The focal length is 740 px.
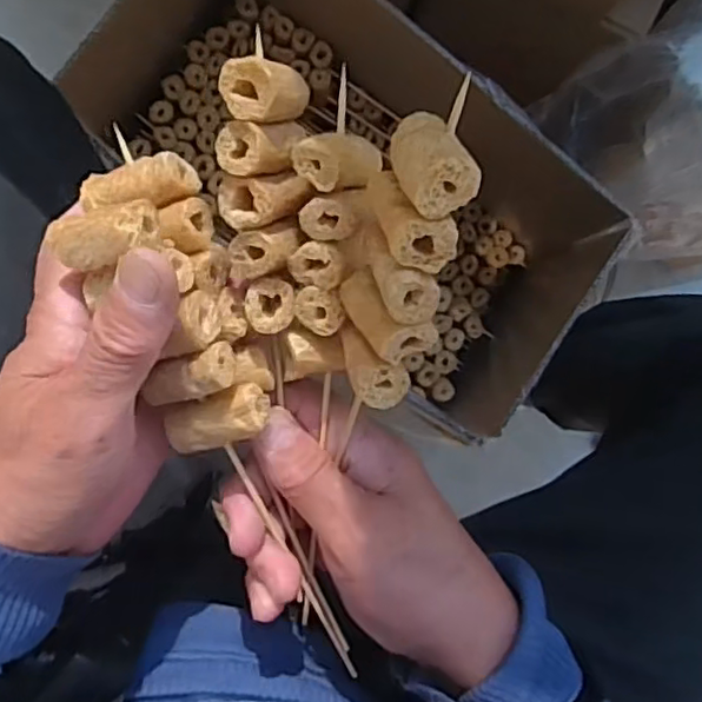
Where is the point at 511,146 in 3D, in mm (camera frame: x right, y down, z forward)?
(142, -181, 651)

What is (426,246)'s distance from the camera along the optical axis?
221mm

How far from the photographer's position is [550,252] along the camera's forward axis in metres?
0.675

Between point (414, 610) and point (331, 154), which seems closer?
point (331, 154)

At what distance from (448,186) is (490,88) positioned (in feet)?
1.111

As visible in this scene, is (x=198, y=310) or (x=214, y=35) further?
(x=214, y=35)

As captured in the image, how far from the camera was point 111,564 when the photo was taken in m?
0.393

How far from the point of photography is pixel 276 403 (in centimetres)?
29.4

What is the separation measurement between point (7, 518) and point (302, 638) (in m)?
0.165

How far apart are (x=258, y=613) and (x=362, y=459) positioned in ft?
0.249

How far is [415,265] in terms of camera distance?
0.732 ft

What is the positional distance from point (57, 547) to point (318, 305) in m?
0.122

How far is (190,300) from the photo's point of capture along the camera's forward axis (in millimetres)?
252

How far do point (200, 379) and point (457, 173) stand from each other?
114 millimetres

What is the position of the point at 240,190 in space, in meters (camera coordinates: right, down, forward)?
(-0.037, -0.055, 0.250)

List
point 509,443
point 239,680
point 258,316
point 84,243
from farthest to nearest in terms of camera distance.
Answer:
point 509,443, point 239,680, point 258,316, point 84,243

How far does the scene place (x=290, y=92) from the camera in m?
0.251

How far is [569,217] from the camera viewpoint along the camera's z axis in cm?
65.8

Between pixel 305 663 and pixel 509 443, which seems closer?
pixel 305 663

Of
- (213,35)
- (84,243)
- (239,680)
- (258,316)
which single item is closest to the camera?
(84,243)

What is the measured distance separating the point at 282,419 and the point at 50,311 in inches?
3.72

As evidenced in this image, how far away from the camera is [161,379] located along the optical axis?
0.874 ft

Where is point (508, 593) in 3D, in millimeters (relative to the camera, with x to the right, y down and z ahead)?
(63, 98, 296)
